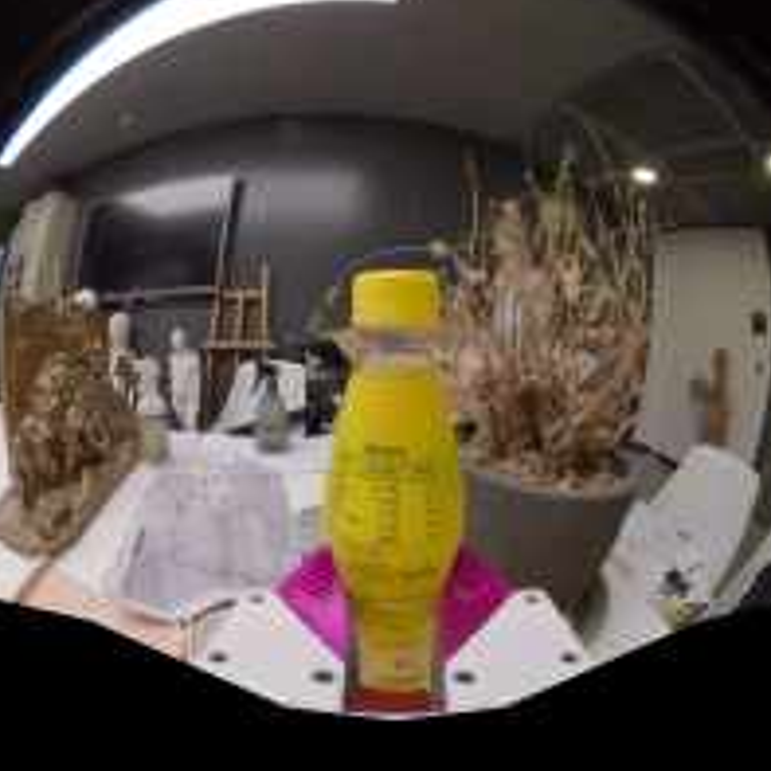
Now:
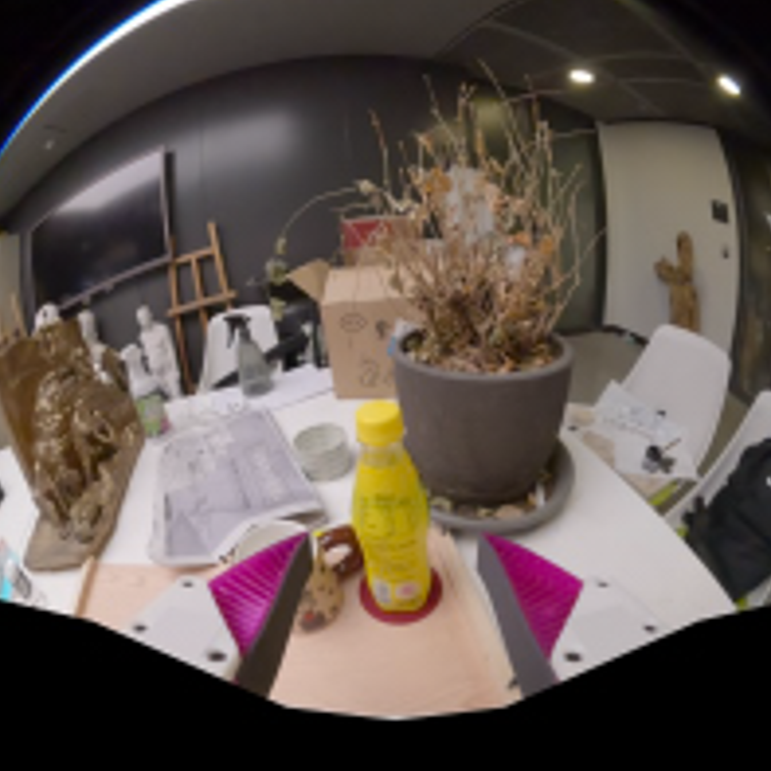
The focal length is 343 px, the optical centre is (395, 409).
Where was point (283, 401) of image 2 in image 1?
[296, 467]
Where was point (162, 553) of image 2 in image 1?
[116, 589]
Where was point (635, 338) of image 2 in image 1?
[660, 458]
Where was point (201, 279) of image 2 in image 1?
[243, 321]
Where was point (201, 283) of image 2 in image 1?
[242, 325]
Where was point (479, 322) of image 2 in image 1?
[546, 424]
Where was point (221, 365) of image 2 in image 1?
[241, 412]
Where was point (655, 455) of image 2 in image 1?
[674, 580]
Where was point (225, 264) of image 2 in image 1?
[270, 312]
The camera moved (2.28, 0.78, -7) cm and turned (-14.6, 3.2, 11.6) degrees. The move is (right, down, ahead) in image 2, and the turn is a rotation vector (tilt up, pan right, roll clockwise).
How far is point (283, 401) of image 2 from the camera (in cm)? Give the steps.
Same point in image 1: (296, 467)
Lens distortion: small
Without the rotation = (296, 467) rotated by (14.6, -3.2, -11.6) degrees = (282, 400)
Disparity in x = 282 - 283 = -1 px, too small to triangulate
Depth by eye ≈ 77.5 cm
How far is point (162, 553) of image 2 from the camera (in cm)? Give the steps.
Same point in image 1: (116, 589)
Lens distortion: too large to triangulate
Depth by eye ≈ 34.6 cm
